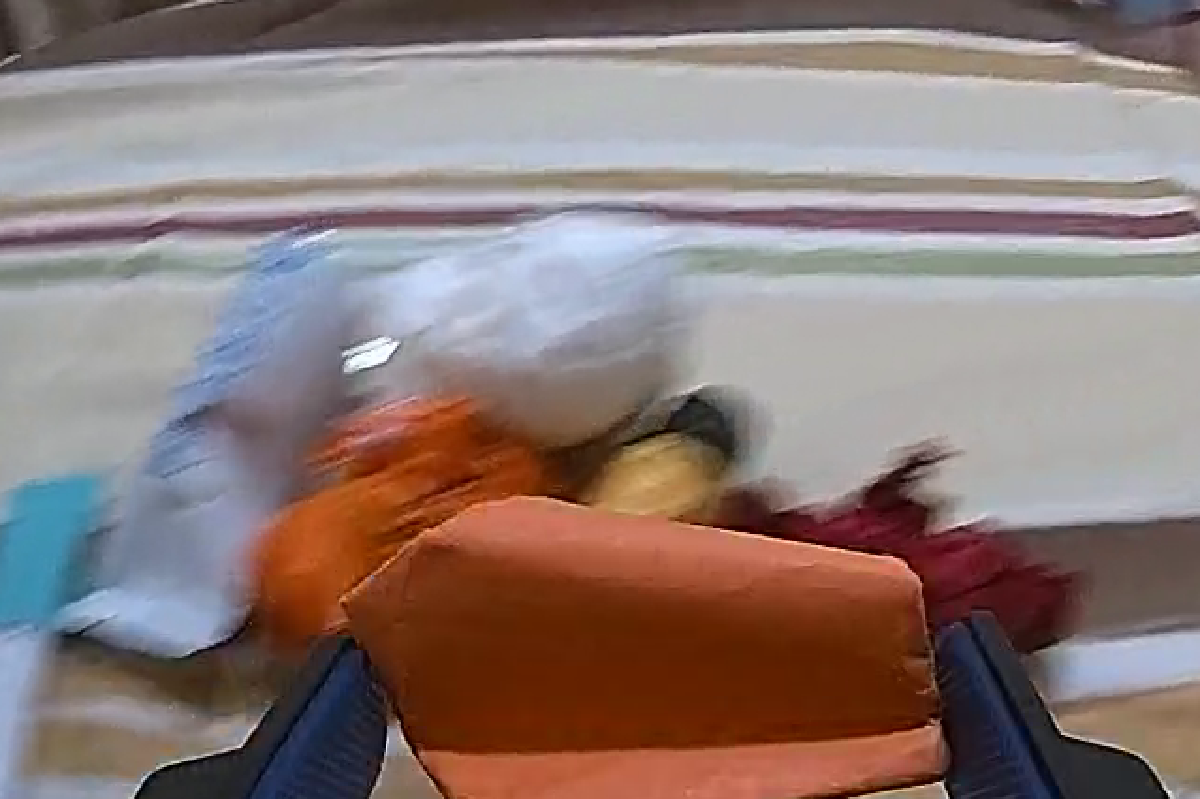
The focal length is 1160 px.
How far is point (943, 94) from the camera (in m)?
0.39
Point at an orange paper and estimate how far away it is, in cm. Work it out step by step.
Location: (591, 675)
Edge pixels: (392, 693), (924, 614)
Size in the image = sqrt((924 - 392)**2 + (693 - 614)**2) = 538 px
Physical size ~ 5.4 cm
Depth = focal length * physical size / size in the image = 1160 * 5.4 / 538 = 11.6 cm
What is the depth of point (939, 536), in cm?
21.0
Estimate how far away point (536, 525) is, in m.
0.11
